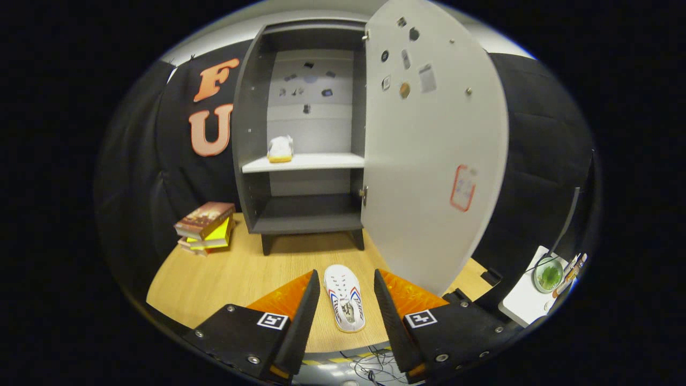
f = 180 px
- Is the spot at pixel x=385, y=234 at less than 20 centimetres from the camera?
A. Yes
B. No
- B
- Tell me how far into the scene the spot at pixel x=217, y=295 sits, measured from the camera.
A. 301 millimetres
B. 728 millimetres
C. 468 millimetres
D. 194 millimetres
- A
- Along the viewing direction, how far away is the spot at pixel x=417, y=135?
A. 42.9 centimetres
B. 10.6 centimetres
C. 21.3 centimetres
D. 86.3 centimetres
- C
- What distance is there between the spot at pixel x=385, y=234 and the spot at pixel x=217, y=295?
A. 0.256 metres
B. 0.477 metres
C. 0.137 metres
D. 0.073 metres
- B
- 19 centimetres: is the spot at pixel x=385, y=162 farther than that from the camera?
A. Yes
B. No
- A
